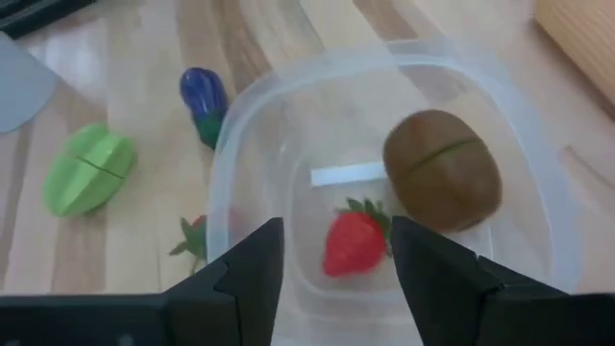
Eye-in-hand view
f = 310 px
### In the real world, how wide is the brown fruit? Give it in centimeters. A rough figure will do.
5 cm

